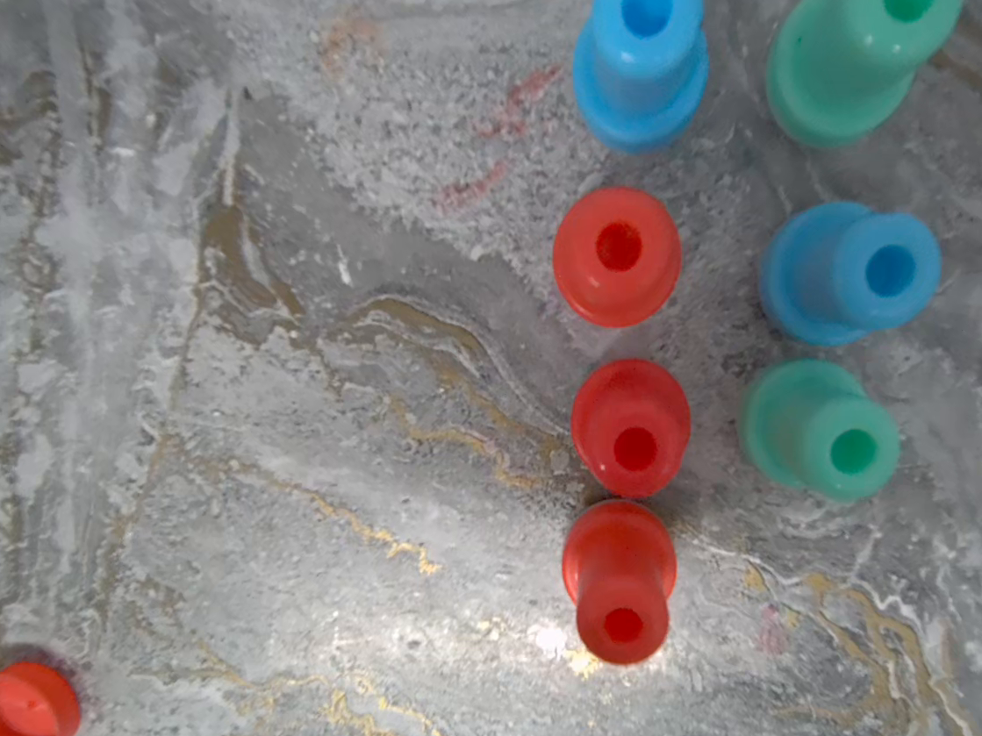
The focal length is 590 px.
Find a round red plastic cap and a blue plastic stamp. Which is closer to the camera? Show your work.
Round red plastic cap: at (21, 704), depth ≈ 16.4 cm
Blue plastic stamp: at (852, 266), depth ≈ 9.4 cm
Comparison: 9.4 < 16.4
Closer to the camera: blue plastic stamp
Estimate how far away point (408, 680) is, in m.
0.16
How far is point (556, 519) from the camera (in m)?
0.14
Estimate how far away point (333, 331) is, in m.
0.14
